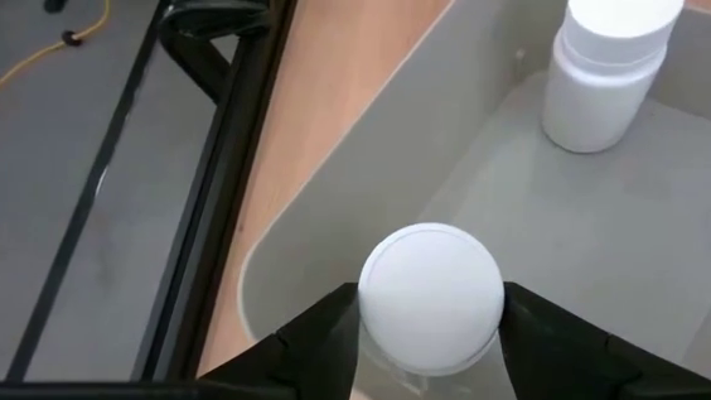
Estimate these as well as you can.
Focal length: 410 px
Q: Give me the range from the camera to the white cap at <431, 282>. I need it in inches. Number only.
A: 3.6
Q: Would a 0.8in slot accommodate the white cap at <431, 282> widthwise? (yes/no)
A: No.
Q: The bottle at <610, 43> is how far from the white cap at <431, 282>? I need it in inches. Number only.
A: 4.0
